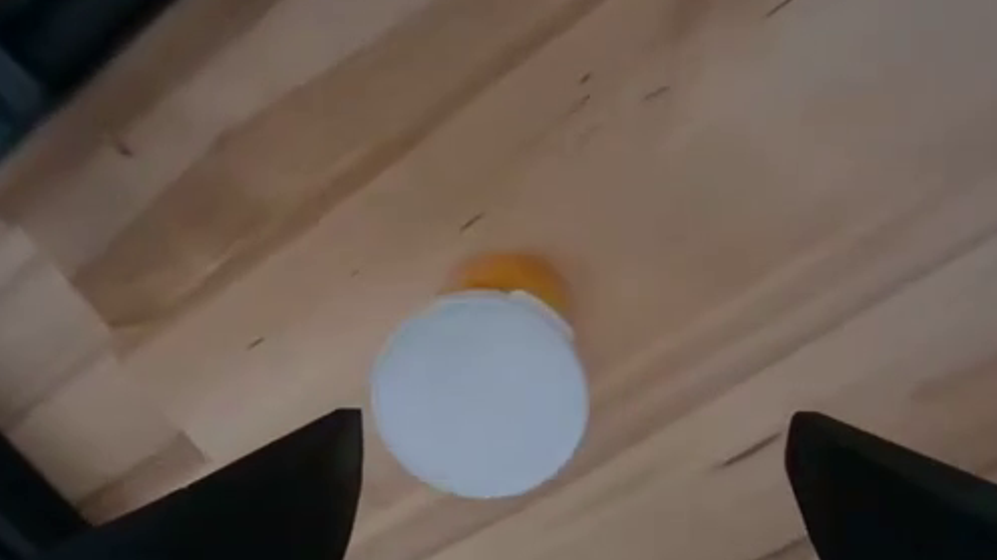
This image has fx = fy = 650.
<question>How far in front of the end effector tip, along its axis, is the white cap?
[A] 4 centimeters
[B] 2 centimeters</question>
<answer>[B]</answer>
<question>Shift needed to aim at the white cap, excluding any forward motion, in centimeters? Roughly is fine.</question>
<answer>Left: 2 centimeters and up: 0 centimeters</answer>
